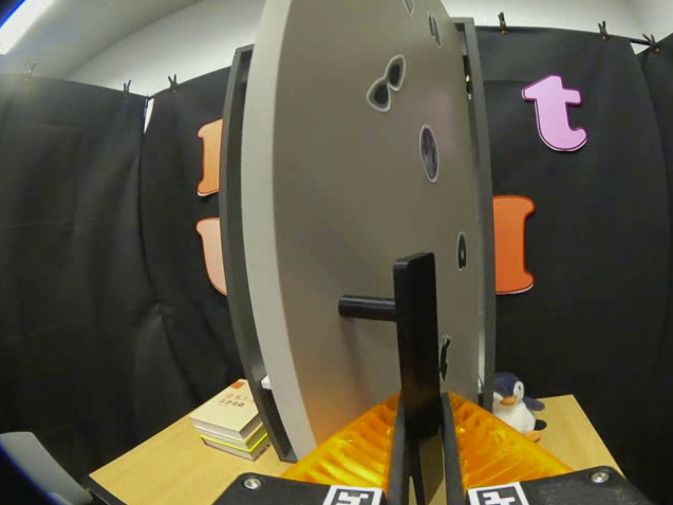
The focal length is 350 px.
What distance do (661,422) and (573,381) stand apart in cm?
11.4

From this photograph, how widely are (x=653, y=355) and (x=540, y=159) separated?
206 mm

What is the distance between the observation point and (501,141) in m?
0.20

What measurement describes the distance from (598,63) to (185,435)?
0.44 meters

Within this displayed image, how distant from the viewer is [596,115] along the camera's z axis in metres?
0.17

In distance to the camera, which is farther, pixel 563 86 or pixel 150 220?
pixel 150 220

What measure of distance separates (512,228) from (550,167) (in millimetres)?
57

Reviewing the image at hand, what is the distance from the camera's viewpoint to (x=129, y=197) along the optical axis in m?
0.31

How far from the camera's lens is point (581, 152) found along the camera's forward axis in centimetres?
18.4

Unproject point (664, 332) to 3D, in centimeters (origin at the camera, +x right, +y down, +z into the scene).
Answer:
(24.7, 7.5, 17.2)

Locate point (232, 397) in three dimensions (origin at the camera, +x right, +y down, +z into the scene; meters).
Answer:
(-0.077, 0.112, 0.214)

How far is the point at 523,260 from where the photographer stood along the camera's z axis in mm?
206

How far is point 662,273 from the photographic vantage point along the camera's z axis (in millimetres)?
170

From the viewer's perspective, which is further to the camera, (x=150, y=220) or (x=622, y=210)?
(x=150, y=220)

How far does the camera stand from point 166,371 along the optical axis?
0.32 metres

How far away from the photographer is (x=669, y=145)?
152 mm

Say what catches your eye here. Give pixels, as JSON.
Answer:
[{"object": "small penguin toy", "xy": [515, 404]}, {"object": "light wooden table", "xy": [180, 482]}]
